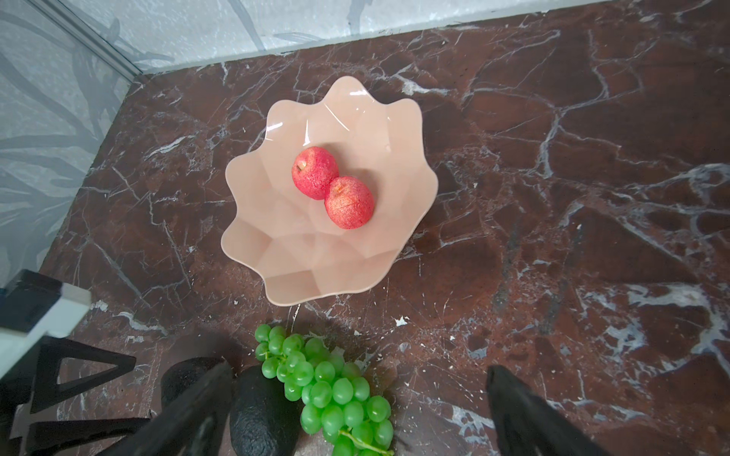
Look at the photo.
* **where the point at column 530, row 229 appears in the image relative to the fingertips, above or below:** above
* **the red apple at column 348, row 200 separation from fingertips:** 0.200 m
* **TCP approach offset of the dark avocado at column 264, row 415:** 0.076 m
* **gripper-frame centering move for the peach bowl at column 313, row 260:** left 0.055 m, then down 0.081 m
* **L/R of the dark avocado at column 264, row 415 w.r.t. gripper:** left
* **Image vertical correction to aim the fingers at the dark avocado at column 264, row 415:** down
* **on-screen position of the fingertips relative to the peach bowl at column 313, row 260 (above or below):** below
